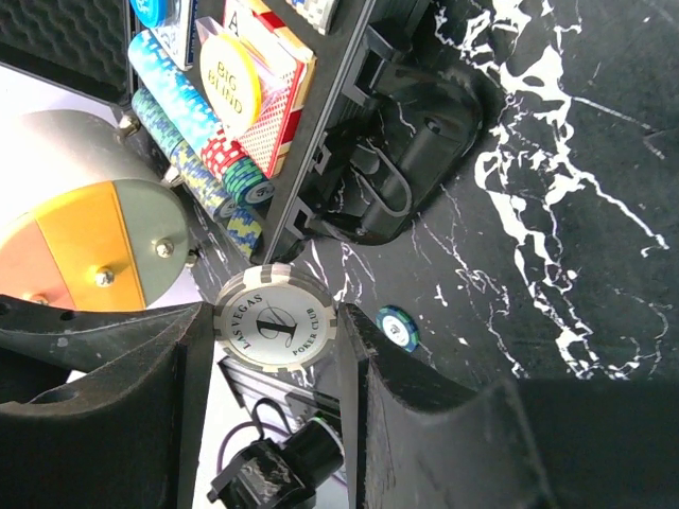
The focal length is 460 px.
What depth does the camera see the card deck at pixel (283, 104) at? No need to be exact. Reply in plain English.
It's roughly 25 centimetres from the lens.
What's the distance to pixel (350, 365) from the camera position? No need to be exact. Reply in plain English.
Its depth is about 9 centimetres.
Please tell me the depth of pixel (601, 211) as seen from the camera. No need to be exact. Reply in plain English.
Around 21 centimetres.
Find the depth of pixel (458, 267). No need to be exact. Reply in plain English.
About 29 centimetres from the camera.
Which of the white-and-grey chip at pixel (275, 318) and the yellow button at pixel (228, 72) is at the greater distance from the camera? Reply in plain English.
I think the yellow button.
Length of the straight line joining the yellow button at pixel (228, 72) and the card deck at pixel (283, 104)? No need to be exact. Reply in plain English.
They're about 3 centimetres apart.
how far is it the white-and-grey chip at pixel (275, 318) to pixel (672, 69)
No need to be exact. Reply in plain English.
approx 17 centimetres
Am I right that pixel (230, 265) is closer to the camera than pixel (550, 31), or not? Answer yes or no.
no
